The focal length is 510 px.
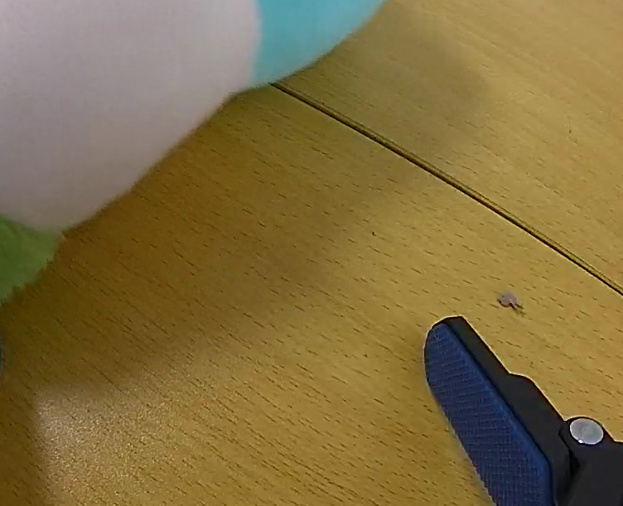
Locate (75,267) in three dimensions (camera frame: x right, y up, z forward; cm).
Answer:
(-7.0, -0.6, 14.0)

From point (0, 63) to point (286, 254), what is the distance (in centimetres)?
9.9

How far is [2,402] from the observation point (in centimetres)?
11.9

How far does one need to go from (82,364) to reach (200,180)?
7.0 centimetres

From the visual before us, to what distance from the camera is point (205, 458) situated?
124 millimetres

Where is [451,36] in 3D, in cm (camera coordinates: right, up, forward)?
(6.8, 9.6, 21.2)

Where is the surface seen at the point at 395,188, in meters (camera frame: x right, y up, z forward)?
(0.029, 0.021, 0.170)

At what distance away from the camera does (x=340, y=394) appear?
0.450 feet

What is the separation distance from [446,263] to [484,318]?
2.2cm

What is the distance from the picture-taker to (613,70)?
8.86 inches

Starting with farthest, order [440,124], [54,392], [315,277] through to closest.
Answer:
[440,124]
[315,277]
[54,392]

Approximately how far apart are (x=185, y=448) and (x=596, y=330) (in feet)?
0.452

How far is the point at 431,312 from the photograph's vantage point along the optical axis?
15.2cm

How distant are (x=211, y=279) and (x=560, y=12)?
0.241m

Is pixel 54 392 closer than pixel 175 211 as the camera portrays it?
Yes

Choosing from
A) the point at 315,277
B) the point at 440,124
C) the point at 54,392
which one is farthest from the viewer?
the point at 440,124

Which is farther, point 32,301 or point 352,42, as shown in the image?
point 352,42

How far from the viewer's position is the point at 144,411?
0.126 meters

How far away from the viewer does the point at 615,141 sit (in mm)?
200

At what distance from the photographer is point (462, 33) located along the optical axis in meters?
0.215

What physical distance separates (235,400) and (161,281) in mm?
41

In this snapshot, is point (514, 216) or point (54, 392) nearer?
point (54, 392)

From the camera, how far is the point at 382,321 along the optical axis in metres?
0.149
